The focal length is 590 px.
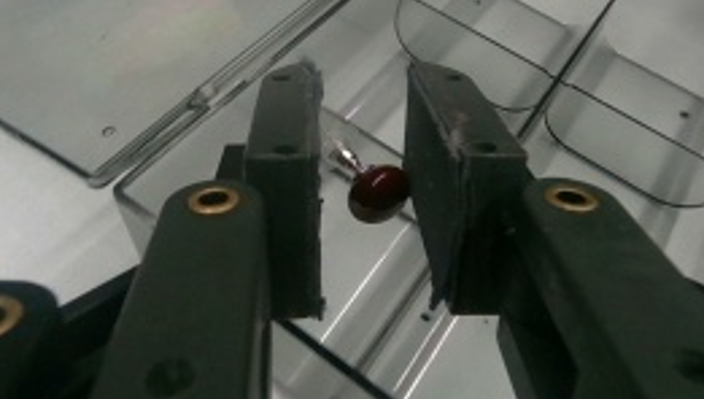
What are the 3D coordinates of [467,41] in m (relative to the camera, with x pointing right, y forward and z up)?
(0.044, 0.223, 0.061)

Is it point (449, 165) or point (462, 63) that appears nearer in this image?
point (449, 165)

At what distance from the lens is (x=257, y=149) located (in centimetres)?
7.7

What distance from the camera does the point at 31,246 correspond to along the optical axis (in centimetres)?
15.8

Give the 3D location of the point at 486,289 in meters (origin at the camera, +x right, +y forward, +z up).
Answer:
(0.019, 0.084, -0.012)

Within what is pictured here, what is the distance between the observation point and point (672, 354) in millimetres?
54

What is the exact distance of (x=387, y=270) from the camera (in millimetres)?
170

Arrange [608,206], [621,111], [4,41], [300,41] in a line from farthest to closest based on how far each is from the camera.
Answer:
1. [621,111]
2. [4,41]
3. [300,41]
4. [608,206]

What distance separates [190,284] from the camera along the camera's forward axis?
0.195 ft

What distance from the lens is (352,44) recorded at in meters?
0.19

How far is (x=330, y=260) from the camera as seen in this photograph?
169 millimetres

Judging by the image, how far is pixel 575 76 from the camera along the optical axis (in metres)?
0.22

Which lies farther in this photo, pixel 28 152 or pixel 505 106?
pixel 505 106

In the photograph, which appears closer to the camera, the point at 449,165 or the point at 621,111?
the point at 449,165

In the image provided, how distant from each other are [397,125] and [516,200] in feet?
0.40

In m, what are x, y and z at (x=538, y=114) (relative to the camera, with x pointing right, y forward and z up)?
(0.057, 0.180, 0.026)

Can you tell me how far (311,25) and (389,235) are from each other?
65 millimetres

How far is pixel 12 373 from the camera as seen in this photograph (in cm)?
5.0

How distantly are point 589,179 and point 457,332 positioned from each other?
75 millimetres

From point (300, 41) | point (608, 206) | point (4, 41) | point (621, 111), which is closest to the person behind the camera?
point (608, 206)

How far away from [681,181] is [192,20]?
179 mm

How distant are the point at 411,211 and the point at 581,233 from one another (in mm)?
110

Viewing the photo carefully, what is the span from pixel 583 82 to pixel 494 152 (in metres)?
0.16
